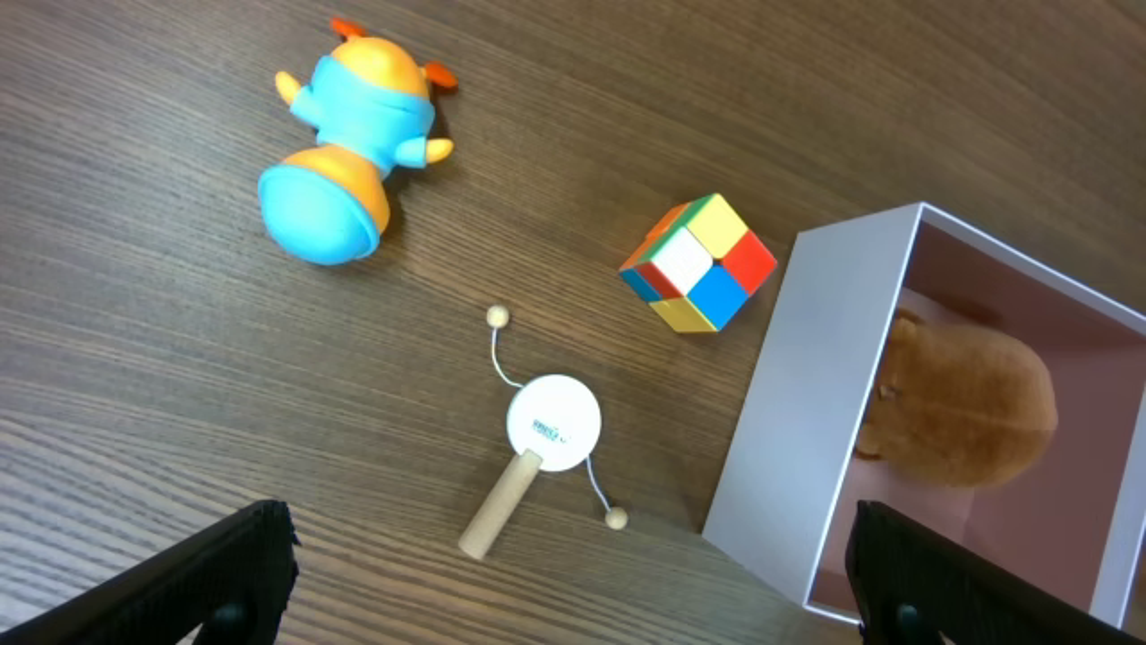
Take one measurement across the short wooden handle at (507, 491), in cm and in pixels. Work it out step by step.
Actual span: about 5.7 cm
Edges: (467, 554), (532, 453)
Span in the image = sqrt((532 - 467)^2 + (554 - 453)^2) = 120 px
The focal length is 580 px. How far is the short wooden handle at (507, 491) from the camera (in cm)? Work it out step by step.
Distance from the camera = focal length * actual span / span in the image = 580 * 5.7 / 120 = 27.6 cm
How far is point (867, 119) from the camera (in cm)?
36.9
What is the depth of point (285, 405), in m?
0.279
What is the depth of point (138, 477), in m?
0.262
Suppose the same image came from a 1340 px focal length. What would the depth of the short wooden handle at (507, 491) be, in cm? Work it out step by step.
Distance from the camera = focal length * actual span / span in the image = 1340 * 5.7 / 120 = 63.6 cm
